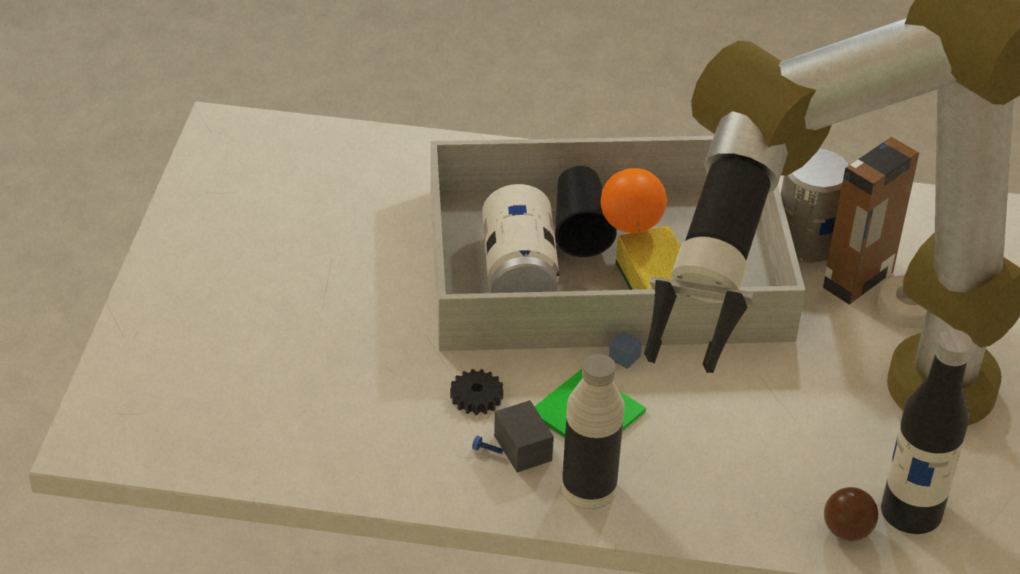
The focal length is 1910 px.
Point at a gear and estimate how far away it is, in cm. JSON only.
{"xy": [476, 392], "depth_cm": 195.0}
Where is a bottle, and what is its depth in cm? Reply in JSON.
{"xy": [930, 441], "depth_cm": 175.6}
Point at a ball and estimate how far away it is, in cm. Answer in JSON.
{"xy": [851, 513], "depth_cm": 180.0}
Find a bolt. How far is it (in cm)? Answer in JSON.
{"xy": [484, 445], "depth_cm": 190.1}
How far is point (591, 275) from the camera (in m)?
2.099
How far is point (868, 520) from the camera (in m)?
1.804
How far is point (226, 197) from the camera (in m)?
2.184
